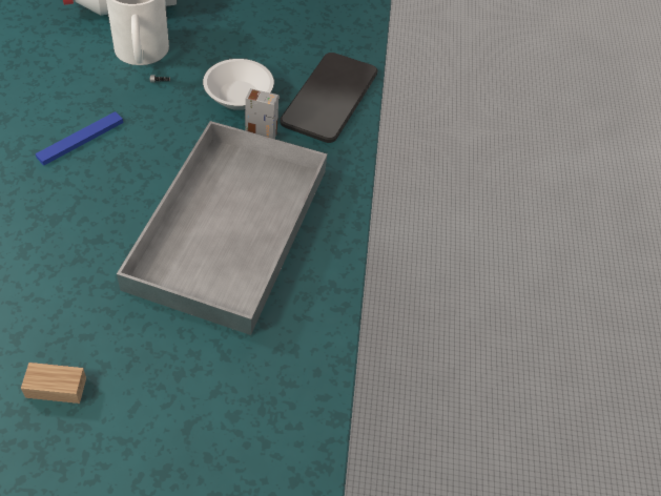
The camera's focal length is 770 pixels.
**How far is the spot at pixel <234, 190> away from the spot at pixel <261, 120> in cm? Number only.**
9

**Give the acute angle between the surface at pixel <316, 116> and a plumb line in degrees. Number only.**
90

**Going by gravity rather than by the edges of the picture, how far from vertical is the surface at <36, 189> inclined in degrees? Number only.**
90

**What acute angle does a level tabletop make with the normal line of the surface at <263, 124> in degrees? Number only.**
0

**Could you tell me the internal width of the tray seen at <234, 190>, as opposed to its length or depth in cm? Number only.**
14

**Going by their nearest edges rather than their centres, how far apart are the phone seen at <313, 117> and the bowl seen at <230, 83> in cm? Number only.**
3

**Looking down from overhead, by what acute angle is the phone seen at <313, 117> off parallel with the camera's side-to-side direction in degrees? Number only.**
67

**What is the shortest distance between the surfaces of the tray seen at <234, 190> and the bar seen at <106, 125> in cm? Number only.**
11

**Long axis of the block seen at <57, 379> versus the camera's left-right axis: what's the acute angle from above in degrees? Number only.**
3

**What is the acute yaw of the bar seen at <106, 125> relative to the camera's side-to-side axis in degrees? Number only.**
44

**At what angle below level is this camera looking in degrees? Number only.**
52

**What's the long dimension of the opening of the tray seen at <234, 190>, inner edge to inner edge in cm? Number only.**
23

